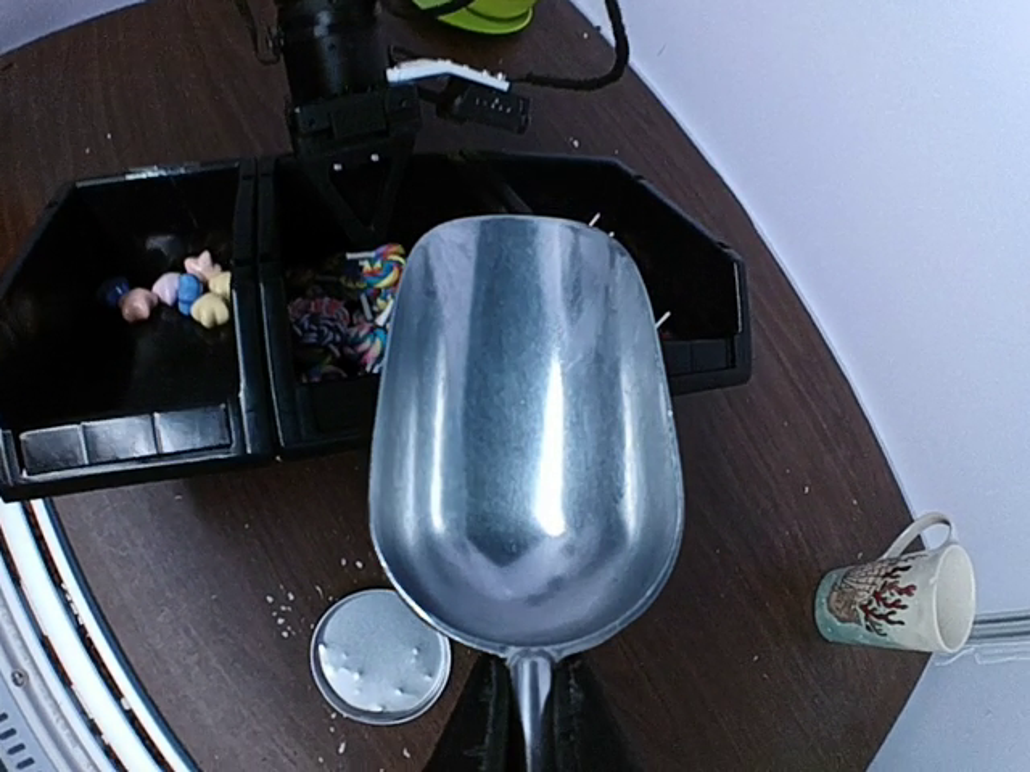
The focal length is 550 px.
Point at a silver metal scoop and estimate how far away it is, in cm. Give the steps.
Pixel: (527, 494)
Edge pixels: (370, 493), (683, 493)
Size in pixels = 683 − 370 = 313 px
Physical size ≈ 5.9 cm
Distance from the camera = focal length × physical size / size in pixels = 550 × 5.9 / 313 = 10.4 cm
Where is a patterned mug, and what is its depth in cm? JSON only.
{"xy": [910, 602], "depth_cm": 34.0}
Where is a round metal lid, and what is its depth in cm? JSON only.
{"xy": [380, 663], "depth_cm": 29.9}
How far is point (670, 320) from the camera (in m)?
0.344
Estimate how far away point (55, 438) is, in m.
0.152
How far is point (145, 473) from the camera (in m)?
0.170
